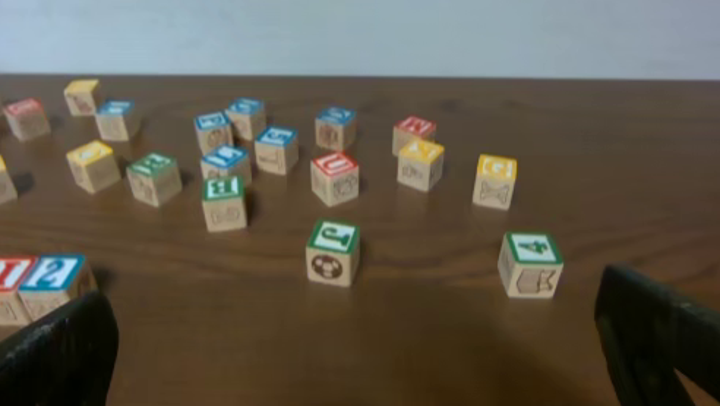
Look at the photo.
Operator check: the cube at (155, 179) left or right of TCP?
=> Left, as far as I can tell.
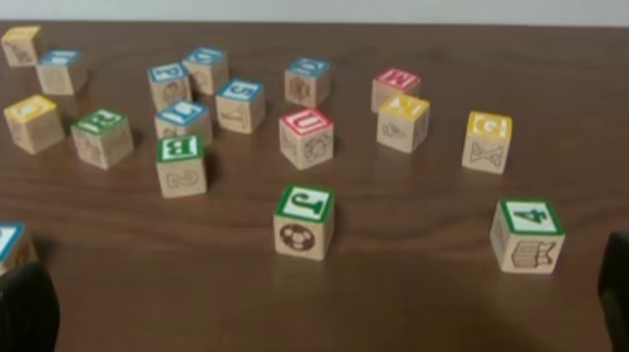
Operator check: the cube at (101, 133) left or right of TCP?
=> Left, as far as I can tell.
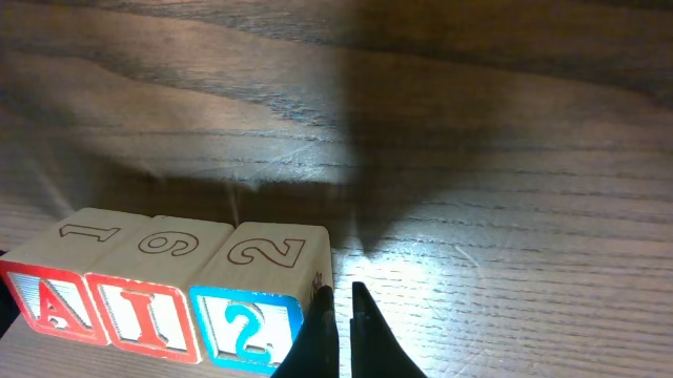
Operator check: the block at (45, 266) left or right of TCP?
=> Left, as far as I can tell.
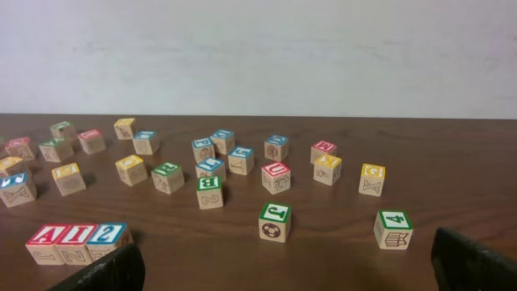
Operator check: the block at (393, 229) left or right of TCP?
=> Right, as far as I can tell.
